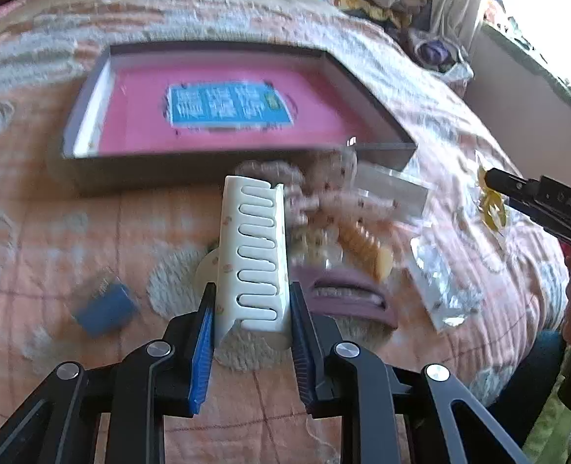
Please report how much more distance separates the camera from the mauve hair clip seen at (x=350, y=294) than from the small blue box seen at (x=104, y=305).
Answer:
0.072 m more distance.
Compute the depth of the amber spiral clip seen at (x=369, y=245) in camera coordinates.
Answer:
It's about 0.222 m away.
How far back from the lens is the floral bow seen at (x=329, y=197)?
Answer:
That's 0.194 m.
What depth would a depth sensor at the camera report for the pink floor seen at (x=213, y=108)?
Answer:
About 0.278 m.
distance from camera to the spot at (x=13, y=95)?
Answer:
Looks like 0.224 m.
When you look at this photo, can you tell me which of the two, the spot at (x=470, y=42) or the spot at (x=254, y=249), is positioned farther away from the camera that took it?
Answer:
The spot at (x=470, y=42) is deeper.
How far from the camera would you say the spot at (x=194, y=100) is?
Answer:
I'd say 0.280 m.
